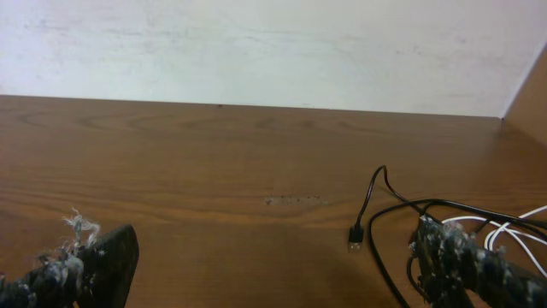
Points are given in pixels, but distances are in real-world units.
[request] From point 436,246, how far is point 411,257?
[reply] It's about 25.1 cm.
[request] Please tell me the depth of point 436,246 as seen from the camera.
[reply] The camera is 8.4 cm from point 436,246.
[request] Tell me how far it is between point 444,49 and point 158,214.
[reply] Straight line: 60.7 cm.
[request] Estimate the distance between the camera and point 411,257.
[reply] I'd estimate 29.7 cm.
[request] Could you estimate how far point 158,214 is from the camera?
[reply] Close to 33.0 cm.
[request] Give me the range from the camera to point 83,240.
[reply] 29.4 cm or so.
